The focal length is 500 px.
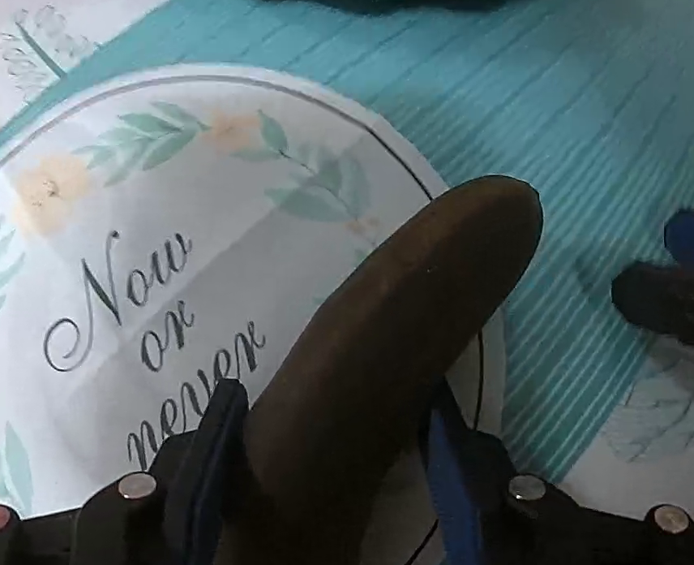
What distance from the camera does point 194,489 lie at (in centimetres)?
7.8

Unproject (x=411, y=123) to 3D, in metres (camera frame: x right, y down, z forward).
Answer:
(0.022, -0.053, 0.160)

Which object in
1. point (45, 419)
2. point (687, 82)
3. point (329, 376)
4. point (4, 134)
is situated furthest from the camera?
point (687, 82)

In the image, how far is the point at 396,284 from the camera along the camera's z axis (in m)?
0.10

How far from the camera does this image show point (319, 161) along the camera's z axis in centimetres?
15.4

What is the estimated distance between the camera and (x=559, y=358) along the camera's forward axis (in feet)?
0.45

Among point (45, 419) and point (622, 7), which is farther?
point (622, 7)

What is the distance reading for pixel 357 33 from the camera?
0.568 feet

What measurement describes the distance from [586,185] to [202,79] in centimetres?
14.1

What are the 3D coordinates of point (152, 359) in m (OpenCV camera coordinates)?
(-0.055, 0.022, 0.132)

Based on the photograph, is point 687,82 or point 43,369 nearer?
point 43,369

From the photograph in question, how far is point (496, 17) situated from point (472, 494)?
183 millimetres

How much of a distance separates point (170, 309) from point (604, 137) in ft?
0.53

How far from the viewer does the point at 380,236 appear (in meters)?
0.15

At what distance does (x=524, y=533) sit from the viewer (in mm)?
70

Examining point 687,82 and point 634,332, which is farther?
point 687,82

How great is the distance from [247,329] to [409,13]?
0.14 m

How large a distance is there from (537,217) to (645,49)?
14.3 centimetres

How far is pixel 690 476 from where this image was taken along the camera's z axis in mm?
126

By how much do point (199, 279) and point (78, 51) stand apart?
12.0 centimetres

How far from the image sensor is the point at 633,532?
6.8 cm

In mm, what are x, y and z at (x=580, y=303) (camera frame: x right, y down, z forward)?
(73, 7, 143)

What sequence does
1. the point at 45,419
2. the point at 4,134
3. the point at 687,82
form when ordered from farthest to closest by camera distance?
1. the point at 687,82
2. the point at 4,134
3. the point at 45,419
